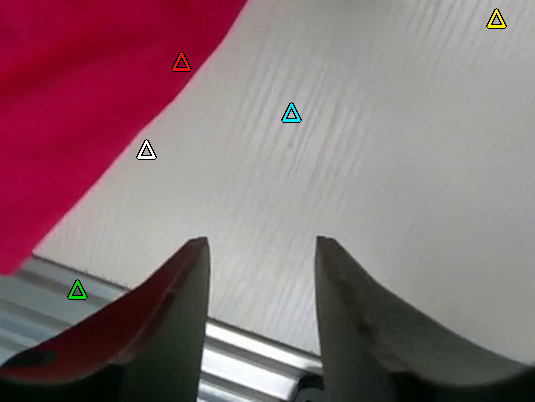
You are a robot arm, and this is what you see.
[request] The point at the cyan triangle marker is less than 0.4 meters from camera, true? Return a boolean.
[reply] True
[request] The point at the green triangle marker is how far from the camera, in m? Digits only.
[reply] 0.342
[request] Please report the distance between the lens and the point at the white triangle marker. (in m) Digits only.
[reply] 0.290
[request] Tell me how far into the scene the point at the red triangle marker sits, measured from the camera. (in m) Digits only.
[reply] 0.260
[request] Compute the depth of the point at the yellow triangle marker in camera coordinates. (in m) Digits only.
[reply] 0.236
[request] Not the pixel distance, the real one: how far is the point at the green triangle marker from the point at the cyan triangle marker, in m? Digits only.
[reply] 0.175
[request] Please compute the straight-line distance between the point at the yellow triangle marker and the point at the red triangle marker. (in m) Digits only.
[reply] 0.140
